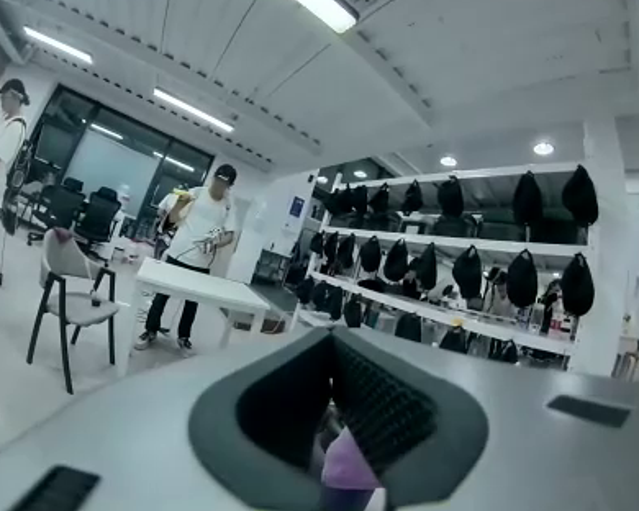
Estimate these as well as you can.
Input: What's nearer the camera in this picture, the spot at (410, 118) or the spot at (194, 100)?
(A) the spot at (410, 118)
(B) the spot at (194, 100)
Output: (A) the spot at (410, 118)
Input: Which of the spot at (259, 63) and the spot at (174, 166) is at the front, depth-wise?
(A) the spot at (259, 63)
(B) the spot at (174, 166)
Output: (A) the spot at (259, 63)
Input: Estimate the real-world distance between the spot at (410, 118) and the spot at (194, 100).
(A) 1.68 meters
(B) 3.29 meters
Output: (B) 3.29 meters
Input: How far does the spot at (290, 67) lie from the point of view of this shot?
(A) 2.06 meters
(B) 3.68 meters
Output: (A) 2.06 meters
Input: How far from the camera would you say the spot at (376, 126) is?
(A) 0.94 meters
(B) 2.74 meters
(C) 1.60 meters
(D) 4.67 meters
Output: (B) 2.74 meters
Input: At what distance from the camera does the spot at (407, 246) appear?
(A) 6.10 meters
(B) 1.66 meters
(C) 11.68 meters
(D) 3.19 meters
Output: (B) 1.66 meters
Input: How far is the spot at (174, 166) to the spot at (376, 126)?
(A) 3.84 meters
(B) 7.50 meters
Output: (A) 3.84 meters
